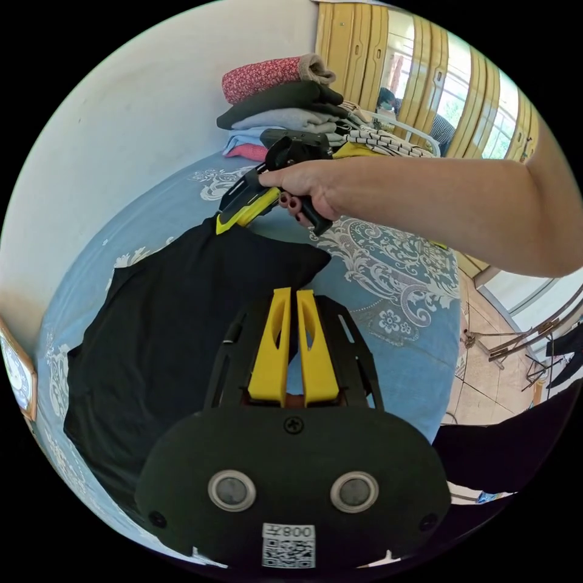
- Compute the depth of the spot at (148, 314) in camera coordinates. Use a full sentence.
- The spot at (148, 314) has a depth from the camera of 8.1 inches.
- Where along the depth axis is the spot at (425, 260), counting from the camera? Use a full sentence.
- Relative to the camera, the spot at (425, 260) sits at a depth of 12.0 inches.
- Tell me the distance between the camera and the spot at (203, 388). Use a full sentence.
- The picture puts the spot at (203, 388) at a depth of 6.7 inches.
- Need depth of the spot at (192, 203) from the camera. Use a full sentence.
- The spot at (192, 203) appears at a camera distance of 14.1 inches.
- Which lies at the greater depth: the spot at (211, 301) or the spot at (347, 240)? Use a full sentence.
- Depth comparison of the spot at (211, 301) and the spot at (347, 240): the farther is the spot at (347, 240).
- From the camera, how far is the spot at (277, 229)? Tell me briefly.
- The depth of the spot at (277, 229) is 12.5 inches.
